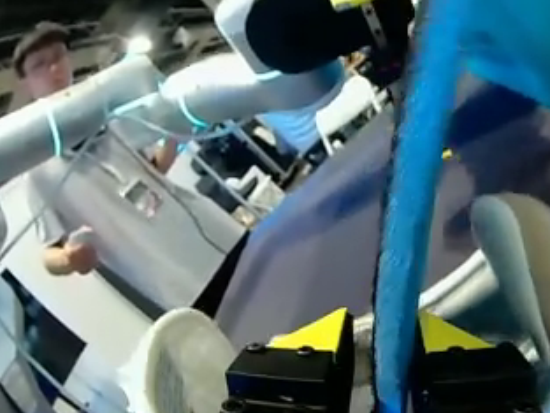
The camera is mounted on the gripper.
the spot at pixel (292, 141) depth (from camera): 3442 millimeters
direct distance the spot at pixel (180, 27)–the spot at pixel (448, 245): 7624 millimeters
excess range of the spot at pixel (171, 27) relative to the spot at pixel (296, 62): 6361 millimeters
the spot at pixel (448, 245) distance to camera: 274 millimeters
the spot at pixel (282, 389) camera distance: 79 millimeters
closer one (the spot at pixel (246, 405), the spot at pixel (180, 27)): the spot at pixel (246, 405)
